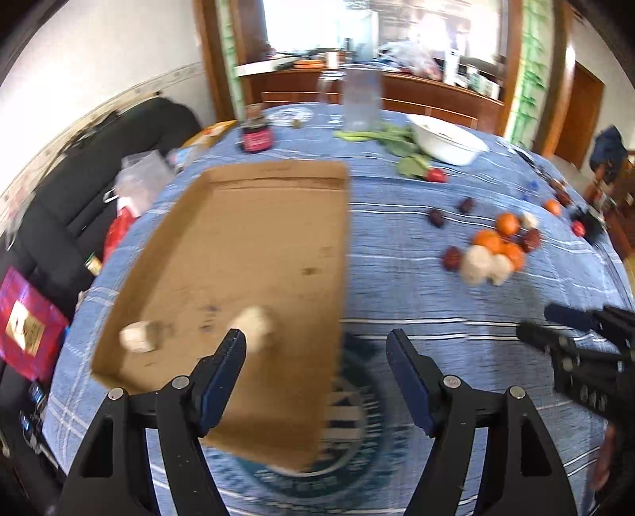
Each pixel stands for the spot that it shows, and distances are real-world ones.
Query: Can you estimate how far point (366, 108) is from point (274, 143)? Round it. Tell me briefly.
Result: Roughly 19 cm in a straight line.
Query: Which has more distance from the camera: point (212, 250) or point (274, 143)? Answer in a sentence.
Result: My answer is point (274, 143).
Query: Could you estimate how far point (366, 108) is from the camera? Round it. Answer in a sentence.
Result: It's about 37 cm away.
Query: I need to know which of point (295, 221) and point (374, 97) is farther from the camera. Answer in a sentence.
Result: Point (374, 97) is the more distant one.
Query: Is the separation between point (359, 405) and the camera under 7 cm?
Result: No
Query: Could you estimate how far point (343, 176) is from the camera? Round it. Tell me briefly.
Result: About 29 cm.
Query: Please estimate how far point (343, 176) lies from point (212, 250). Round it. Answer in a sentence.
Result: They're about 18 cm apart.
